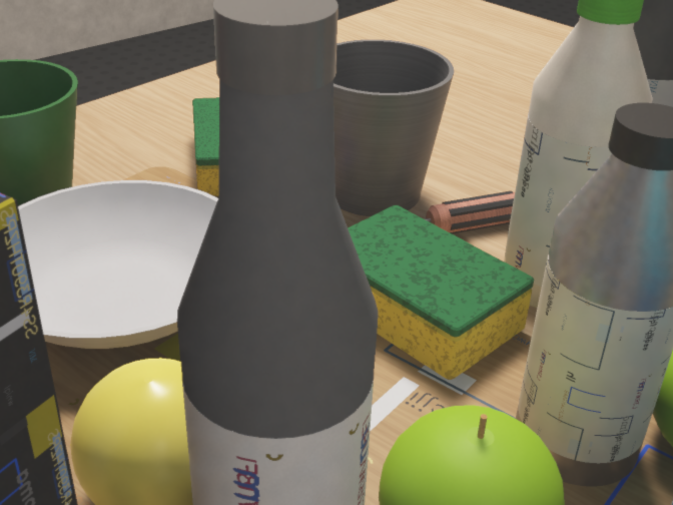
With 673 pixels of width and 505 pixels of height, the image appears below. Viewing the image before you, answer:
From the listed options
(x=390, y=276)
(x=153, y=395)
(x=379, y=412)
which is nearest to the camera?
(x=153, y=395)

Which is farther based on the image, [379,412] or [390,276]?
[390,276]

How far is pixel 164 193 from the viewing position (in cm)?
53.0

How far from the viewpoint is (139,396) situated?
33.3 cm

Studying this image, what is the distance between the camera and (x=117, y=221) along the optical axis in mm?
529

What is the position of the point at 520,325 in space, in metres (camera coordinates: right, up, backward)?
(0.099, -0.039, -0.471)

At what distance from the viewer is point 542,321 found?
0.367 m

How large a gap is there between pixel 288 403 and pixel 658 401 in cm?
21.7

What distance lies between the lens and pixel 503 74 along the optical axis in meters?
0.781

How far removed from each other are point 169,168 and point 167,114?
91mm

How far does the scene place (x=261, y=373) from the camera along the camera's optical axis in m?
0.237

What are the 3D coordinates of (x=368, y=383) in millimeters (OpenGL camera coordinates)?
(9, -39, -263)

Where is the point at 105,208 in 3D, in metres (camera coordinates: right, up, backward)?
(-0.139, 0.026, -0.529)

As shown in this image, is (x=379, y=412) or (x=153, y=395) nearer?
(x=153, y=395)

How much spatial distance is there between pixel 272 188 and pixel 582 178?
267 mm

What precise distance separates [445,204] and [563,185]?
0.358ft

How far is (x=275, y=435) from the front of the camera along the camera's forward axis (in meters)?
0.250

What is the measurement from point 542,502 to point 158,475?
0.140 m

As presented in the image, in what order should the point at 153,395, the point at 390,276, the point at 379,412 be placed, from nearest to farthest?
the point at 153,395, the point at 379,412, the point at 390,276

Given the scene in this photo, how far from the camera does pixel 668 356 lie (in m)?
0.359

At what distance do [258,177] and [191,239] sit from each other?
0.306 meters

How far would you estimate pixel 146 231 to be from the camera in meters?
0.528
